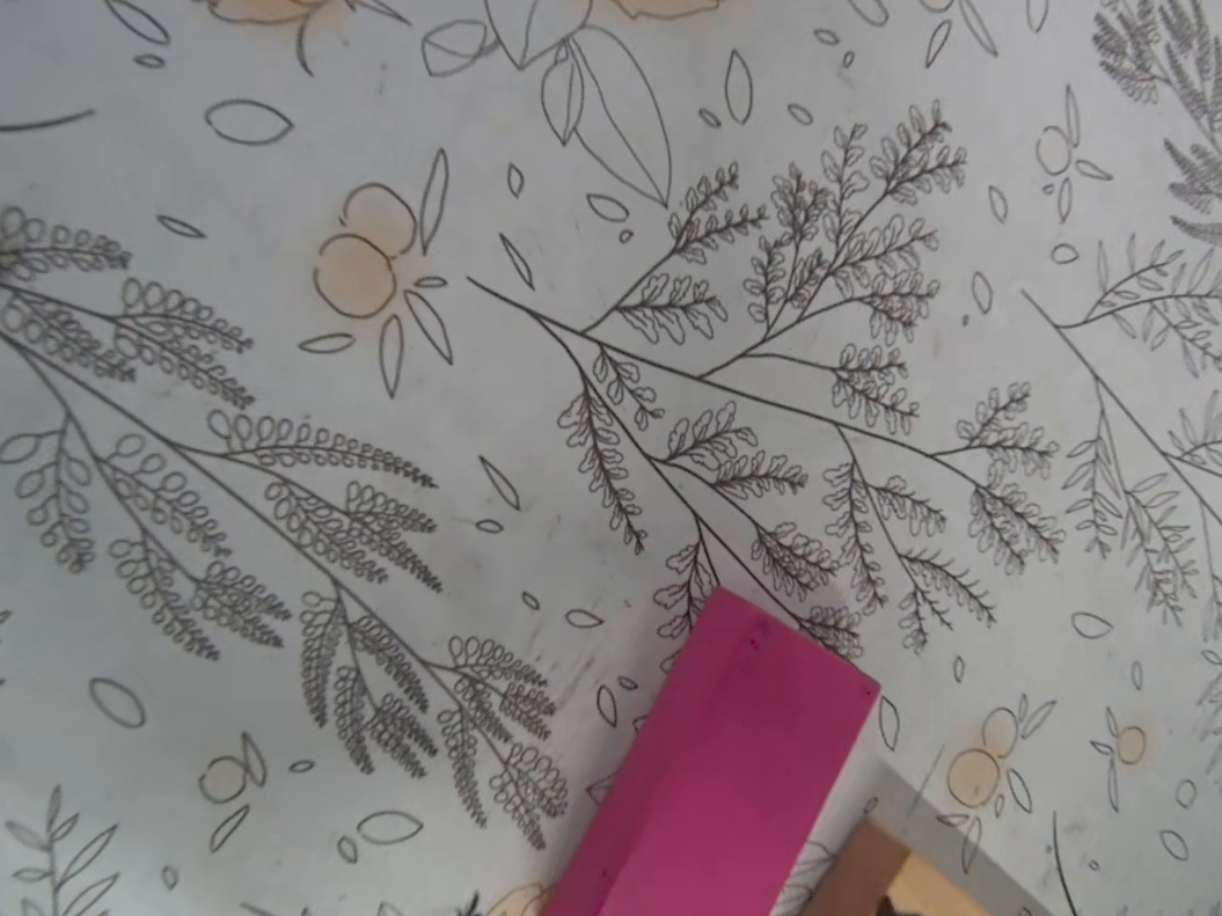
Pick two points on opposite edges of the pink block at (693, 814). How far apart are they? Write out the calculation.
Physical size ~ 3.2 cm
Edges: (615, 775), (797, 866)
Apparent size = sqrt((797 - 615)**2 + (866 - 775)**2) = 203 px
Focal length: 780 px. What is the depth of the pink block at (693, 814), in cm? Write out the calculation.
Depth = focal length * physical size / apparent size = 780 * 3.2 / 203 = 12.3 cm
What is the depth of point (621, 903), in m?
0.12
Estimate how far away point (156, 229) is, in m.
0.10
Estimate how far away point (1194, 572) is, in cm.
17.0
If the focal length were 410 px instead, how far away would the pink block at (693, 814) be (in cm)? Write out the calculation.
Depth = focal length * physical size / apparent size = 410 * 3.2 / 203 = 6.5 cm
